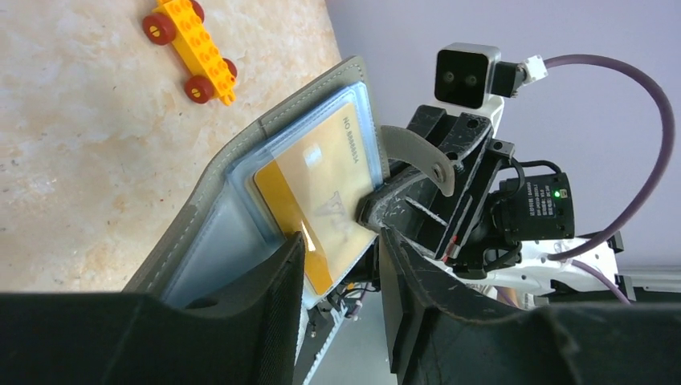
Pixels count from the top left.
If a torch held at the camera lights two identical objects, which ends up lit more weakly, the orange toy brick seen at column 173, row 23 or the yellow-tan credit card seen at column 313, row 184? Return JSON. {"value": "the orange toy brick"}
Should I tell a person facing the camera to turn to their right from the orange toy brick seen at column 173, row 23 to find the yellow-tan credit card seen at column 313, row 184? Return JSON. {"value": "no"}
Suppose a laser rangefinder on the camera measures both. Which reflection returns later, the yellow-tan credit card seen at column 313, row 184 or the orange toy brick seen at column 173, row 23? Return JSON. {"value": "the orange toy brick"}
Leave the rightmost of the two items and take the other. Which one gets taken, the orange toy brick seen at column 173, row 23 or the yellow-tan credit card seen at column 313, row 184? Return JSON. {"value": "the orange toy brick"}
